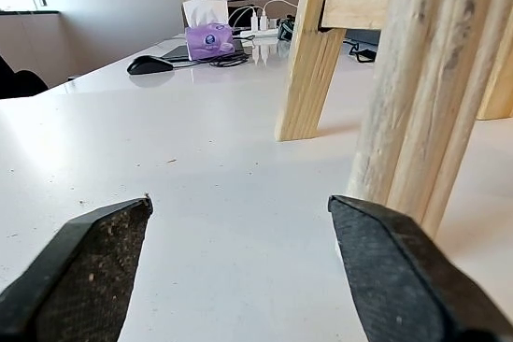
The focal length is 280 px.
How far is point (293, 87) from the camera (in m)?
0.266
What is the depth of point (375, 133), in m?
0.126
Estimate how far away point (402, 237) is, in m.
0.064
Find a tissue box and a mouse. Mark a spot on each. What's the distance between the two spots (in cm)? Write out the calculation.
Tissue box: at (209, 41), depth ≈ 74.4 cm
Mouse: at (145, 64), depth ≈ 72.6 cm
Gap across the image ≈ 17.8 cm
Depth gap = 74.4 − 72.6 = 1.8 cm
Straight-line distance = √(gap across the image² + depth gap²) = √(17.8² + 1.8²) = 17.9 cm
